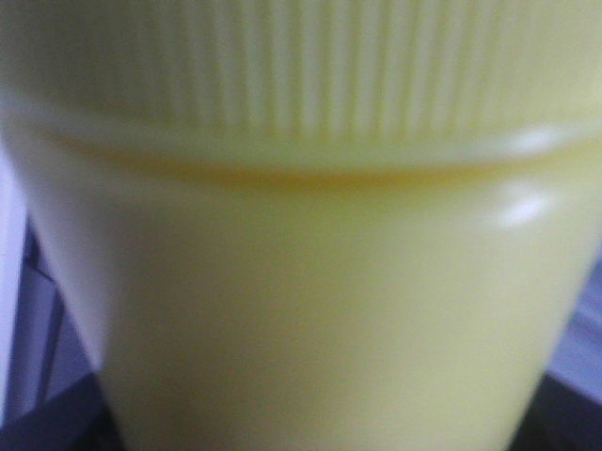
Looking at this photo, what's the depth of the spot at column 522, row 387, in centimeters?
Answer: That's 5.4 centimeters.
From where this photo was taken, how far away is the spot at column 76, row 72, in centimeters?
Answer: 5.9 centimeters, roughly.
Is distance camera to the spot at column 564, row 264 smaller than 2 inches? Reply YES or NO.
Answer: NO
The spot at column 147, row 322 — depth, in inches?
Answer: Approximately 2.0 inches.
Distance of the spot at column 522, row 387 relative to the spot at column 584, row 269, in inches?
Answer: It's about 2.2 inches.
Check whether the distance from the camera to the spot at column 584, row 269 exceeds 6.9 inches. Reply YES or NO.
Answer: NO
